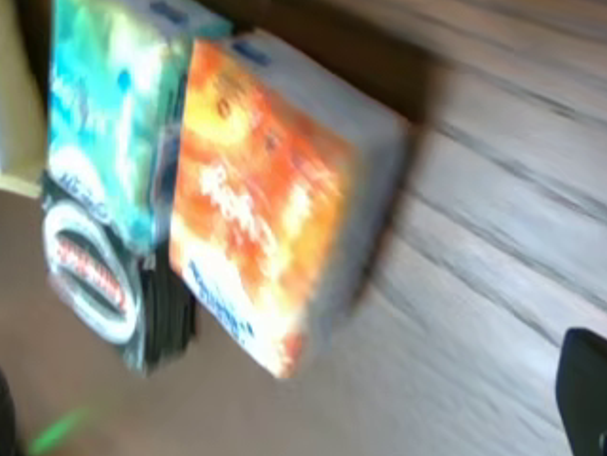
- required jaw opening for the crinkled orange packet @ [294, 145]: 0.053 m
